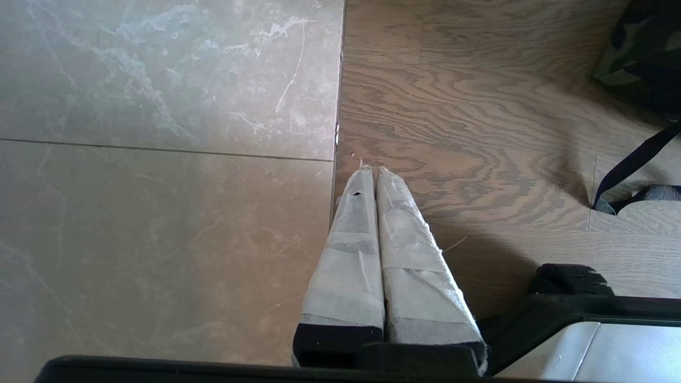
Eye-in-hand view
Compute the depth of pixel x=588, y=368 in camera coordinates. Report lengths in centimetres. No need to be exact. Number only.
34
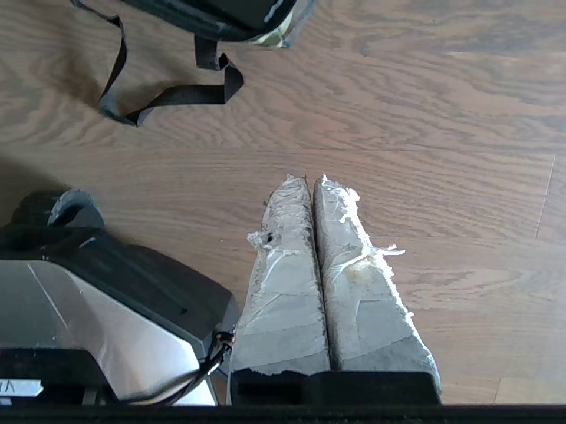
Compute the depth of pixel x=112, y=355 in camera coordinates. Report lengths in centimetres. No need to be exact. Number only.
36
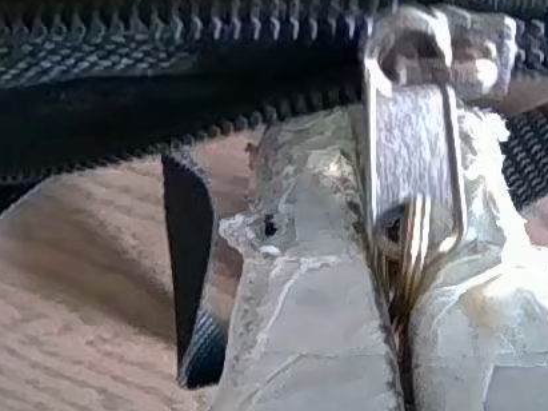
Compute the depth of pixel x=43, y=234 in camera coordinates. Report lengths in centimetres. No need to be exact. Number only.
30
